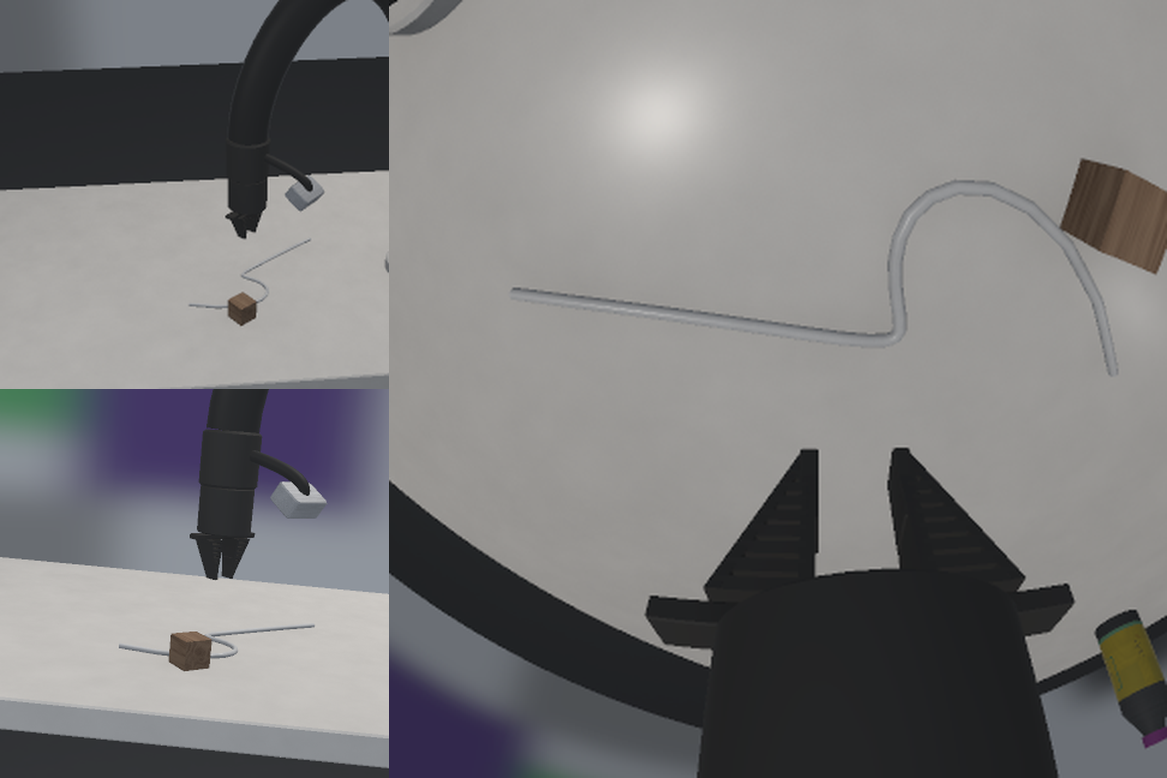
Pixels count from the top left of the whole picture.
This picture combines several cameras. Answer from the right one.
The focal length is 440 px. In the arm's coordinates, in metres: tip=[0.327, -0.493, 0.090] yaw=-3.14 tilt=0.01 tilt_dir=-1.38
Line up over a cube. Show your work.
Cube: pixel (1121, 213)
Going straight down, the gripper lands at: (843, 349)
Error right in the picture ≈ 0.094 m
Error up in the picture ≈ 0.074 m
Picture right, in the arm's axes = (cos(yaw), sin(yaw)) = (cos(-3.14), sin(-3.14)) = (-1.000, -0.002)
Picture up, in the arm's axes = (-sin(yaw), cos(yaw)) = (0.002, -1.000)
Move = error right × picture right + error up × picture up = 0.094 × (-1.000, -0.002) + 0.074 × (0.002, -1.000) = (-0.094, -0.074) m
Goal = tip + move = (0.327, -0.493) + (-0.094, -0.074) = (0.233, -0.567) m
Length of the move = √((-0.094)² + (-0.074)²) = 0.120 m
Lined up already (within 0.02 m)? 0.120 ≥ 0.02, so no
